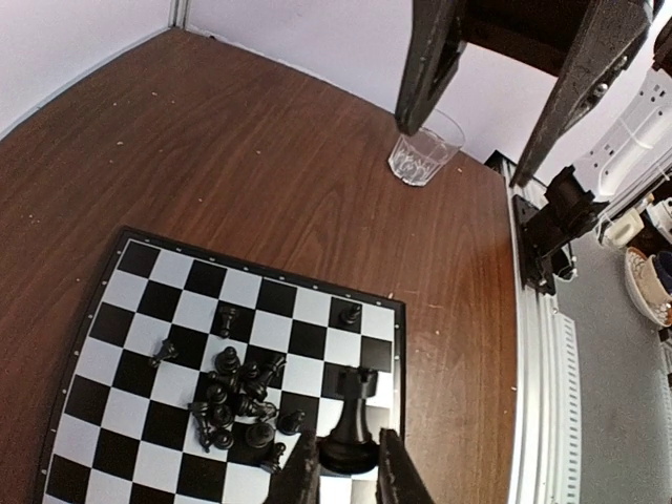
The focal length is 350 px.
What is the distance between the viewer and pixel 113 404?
0.667 ft

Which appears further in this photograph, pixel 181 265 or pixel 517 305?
pixel 517 305

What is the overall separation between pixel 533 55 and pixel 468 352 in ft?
1.02

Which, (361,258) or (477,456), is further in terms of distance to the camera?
(361,258)

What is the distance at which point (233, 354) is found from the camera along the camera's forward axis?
0.23 m

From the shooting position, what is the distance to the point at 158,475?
0.19 metres

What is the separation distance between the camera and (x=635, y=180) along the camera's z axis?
595 millimetres

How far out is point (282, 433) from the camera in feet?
0.79

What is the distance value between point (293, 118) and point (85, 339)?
39.0 cm

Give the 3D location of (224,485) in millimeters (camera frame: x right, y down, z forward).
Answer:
(-85, 156, 205)

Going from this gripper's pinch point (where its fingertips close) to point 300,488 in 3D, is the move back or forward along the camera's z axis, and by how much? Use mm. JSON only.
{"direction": "back", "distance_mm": 29}

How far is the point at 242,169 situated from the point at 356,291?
7.60 inches

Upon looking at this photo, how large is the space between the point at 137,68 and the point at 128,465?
52.6 centimetres

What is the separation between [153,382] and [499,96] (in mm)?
661

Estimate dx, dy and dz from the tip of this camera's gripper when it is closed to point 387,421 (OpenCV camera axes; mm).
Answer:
(34, 81, 183)

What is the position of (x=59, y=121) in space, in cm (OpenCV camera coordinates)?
(-36.5, -18.0, 32.4)

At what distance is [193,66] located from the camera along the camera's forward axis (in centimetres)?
46.7

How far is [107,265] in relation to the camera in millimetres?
255

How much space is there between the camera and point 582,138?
562mm

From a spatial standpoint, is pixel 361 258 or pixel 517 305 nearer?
pixel 361 258

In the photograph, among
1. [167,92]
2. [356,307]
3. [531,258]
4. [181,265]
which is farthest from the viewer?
[531,258]

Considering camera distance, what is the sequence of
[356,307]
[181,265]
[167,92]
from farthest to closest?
[167,92] > [356,307] > [181,265]

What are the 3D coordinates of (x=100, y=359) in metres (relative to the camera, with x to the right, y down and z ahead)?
(-0.184, 0.073, 0.215)

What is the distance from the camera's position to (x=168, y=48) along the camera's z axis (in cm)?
47.6

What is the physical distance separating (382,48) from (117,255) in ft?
1.73

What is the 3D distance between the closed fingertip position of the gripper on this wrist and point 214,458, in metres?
0.17

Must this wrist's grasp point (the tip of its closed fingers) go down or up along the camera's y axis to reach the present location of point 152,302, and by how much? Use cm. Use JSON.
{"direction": "up", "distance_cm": 2.0}
